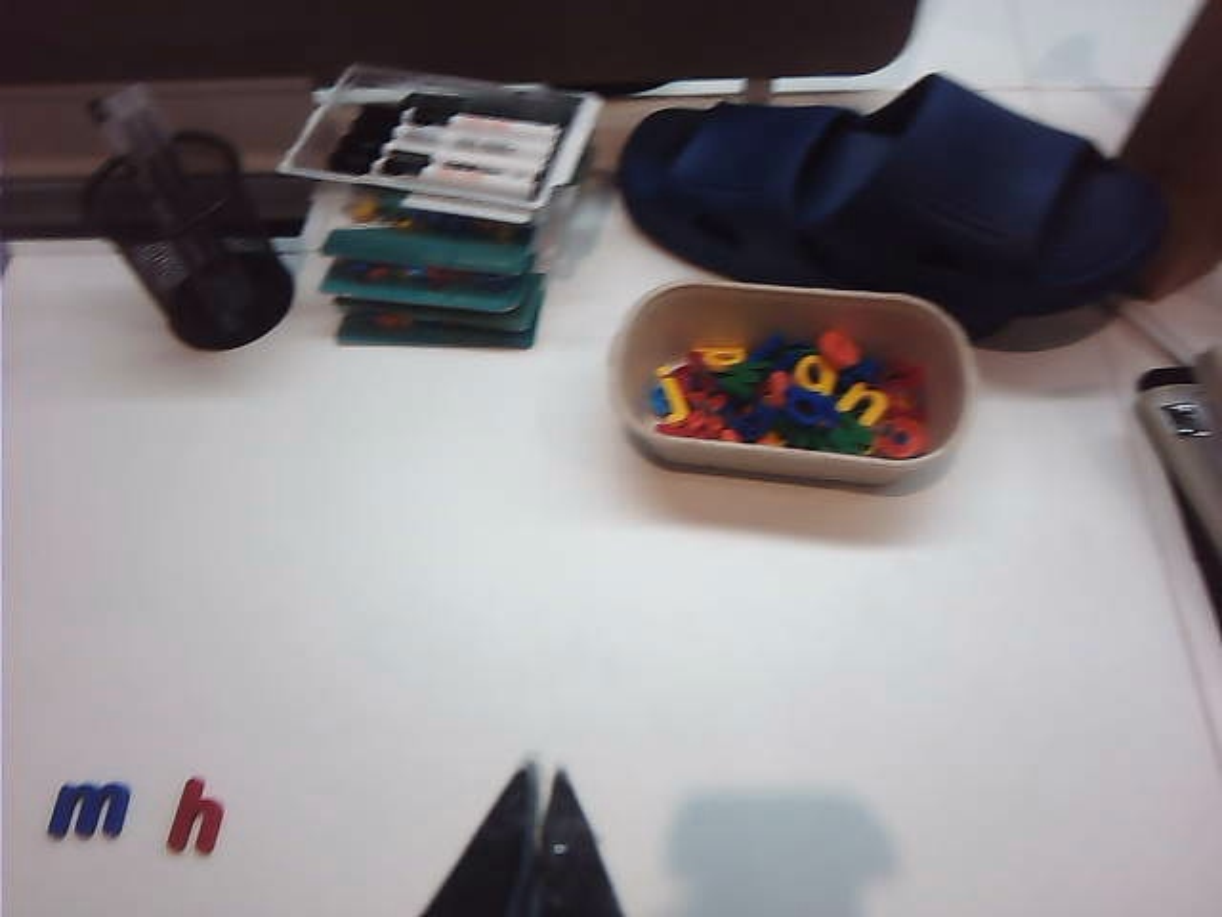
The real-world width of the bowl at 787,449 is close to 0.11 metres.
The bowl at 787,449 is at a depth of 0.44 metres.
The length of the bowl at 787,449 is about 0.19 metres.
